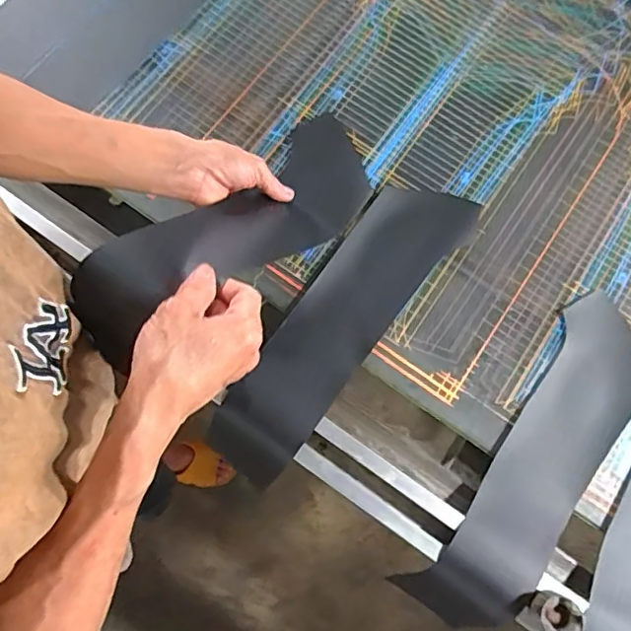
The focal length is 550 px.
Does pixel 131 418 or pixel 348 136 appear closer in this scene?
pixel 131 418

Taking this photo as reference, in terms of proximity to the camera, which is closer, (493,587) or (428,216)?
(493,587)

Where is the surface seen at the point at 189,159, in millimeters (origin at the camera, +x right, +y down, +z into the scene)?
(-116, -144, 512)

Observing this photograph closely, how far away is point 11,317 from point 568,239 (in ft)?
1.878

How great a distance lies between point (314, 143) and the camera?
25.65 inches

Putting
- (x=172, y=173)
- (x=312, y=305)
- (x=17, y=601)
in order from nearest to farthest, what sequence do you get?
(x=17, y=601) → (x=172, y=173) → (x=312, y=305)

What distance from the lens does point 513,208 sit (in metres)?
0.646

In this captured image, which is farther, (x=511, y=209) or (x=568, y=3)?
(x=568, y=3)

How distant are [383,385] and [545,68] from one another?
17.78 inches

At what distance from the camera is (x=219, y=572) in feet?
3.950

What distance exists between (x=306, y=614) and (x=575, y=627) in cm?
84.5

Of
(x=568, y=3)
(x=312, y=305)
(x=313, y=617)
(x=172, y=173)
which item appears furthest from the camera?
(x=313, y=617)

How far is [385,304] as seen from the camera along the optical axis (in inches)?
23.95

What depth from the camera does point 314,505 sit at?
1266 mm

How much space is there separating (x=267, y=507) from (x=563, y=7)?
3.547ft

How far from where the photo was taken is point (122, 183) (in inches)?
19.85

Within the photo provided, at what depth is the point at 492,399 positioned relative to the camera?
0.589 meters

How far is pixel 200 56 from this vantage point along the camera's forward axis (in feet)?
2.223

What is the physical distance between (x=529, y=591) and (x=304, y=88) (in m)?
0.594

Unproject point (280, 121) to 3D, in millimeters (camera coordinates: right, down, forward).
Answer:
(-41, -230, 657)

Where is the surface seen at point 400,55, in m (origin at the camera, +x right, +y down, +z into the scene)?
(0.106, -0.322, 0.687)

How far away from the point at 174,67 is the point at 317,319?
0.357m

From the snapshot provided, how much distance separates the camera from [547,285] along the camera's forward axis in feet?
2.047
